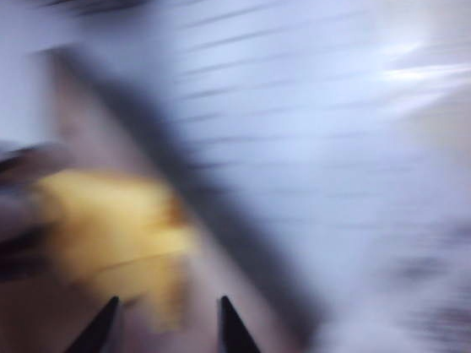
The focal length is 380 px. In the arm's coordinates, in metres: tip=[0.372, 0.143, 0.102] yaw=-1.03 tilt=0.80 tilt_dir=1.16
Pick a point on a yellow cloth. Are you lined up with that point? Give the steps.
Yellow cloth: pixel (116, 235)
Going straight down, the gripper lands at: (268, 255)
Error right in the picture ≈ -0.062 m
Error up in the picture ≈ 0.005 m
Picture right, in the arm's axes = (cos(yaw), sin(yaw)) = (cos(-1.03), sin(-1.03)) = (0.515, -0.857)
Picture up, in the arm's axes = (-sin(yaw), cos(yaw)) = (0.857, 0.515)
Move = error right × picture right + error up × picture up = -0.062 × (0.515, -0.857) + 0.005 × (0.857, 0.515) = (-0.028, 0.056) m
Target = tip + move = (0.372, 0.143) + (-0.028, 0.056) = (0.344, 0.199) m
Distance to move = √((-0.028)² + 0.056²) = 0.063 m
Lined up (within 0.02 m)? 0.063 ≥ 0.02, so no
